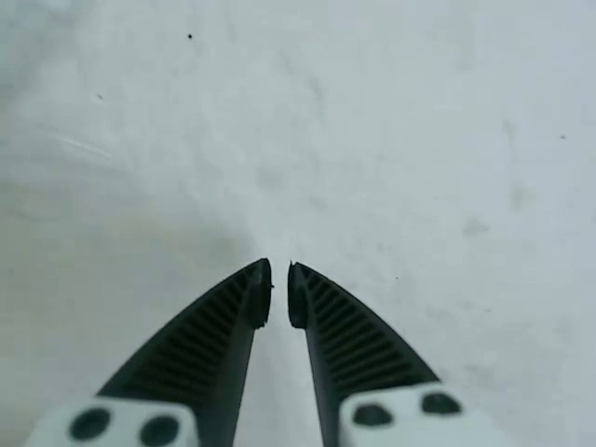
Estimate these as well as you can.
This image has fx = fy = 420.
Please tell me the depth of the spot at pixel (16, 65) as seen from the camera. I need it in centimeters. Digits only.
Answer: 14.4
